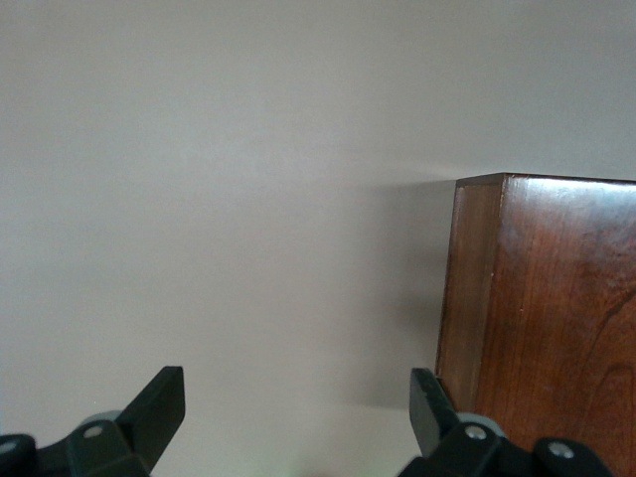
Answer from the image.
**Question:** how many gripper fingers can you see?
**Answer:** there are two gripper fingers in view.

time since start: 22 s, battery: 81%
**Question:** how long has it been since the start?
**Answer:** it's been 22 seconds since the start.

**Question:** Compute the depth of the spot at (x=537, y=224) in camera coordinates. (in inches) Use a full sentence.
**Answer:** The photo places the spot at (x=537, y=224) at a depth of 16.5 inches.

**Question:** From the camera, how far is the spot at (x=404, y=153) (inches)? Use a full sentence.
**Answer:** The depth of the spot at (x=404, y=153) is 24.7 inches.

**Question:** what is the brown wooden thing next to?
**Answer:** it's next to a pale, plain wall.

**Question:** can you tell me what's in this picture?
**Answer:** a robot's black gripper fingers poke up from the bottom of the view, with a shiny reddish-brown wooden piece on the right in front of a plain off-white wall.

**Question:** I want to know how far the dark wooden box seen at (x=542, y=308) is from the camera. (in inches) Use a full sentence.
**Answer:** The z-distance from the camera to the dark wooden box seen at (x=542, y=308) is 16.9 inches.

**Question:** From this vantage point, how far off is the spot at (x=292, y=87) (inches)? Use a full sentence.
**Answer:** Measured from the camera, the spot at (x=292, y=87) is 24.9 inches away.

